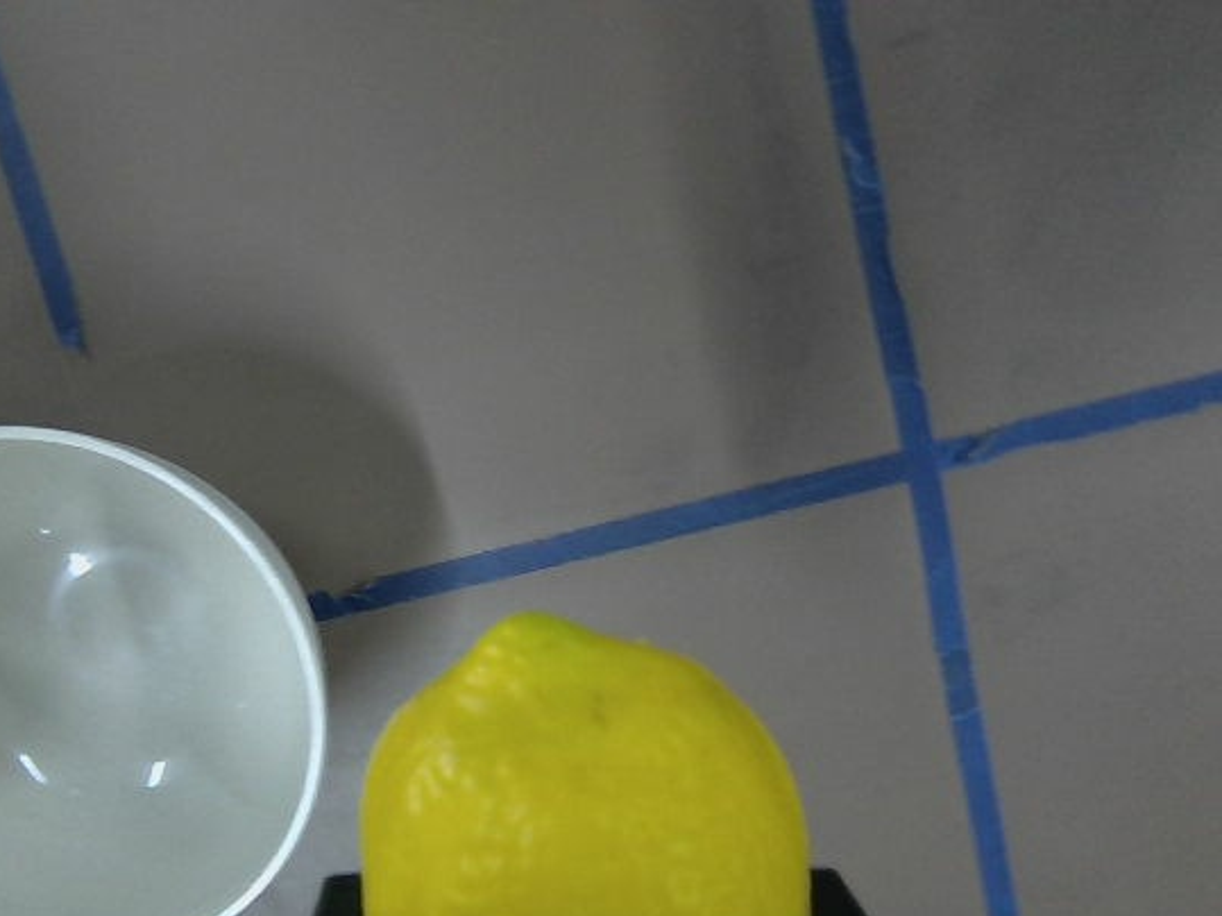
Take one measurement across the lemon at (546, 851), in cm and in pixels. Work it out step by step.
Real span: about 6.3 cm
Endpoints: (363, 851), (805, 851)
Apparent span = 805 - 363 = 442 px
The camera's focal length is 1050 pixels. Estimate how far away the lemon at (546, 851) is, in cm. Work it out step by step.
Distance = focal length * real span / apparent span = 1050 * 6.3 / 442 = 15.0 cm
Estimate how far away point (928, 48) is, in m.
0.299
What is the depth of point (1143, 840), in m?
0.348
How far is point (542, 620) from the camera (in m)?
0.164
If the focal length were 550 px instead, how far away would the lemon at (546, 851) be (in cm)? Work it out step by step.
Distance = focal length * real span / apparent span = 550 * 6.3 / 442 = 7.8 cm
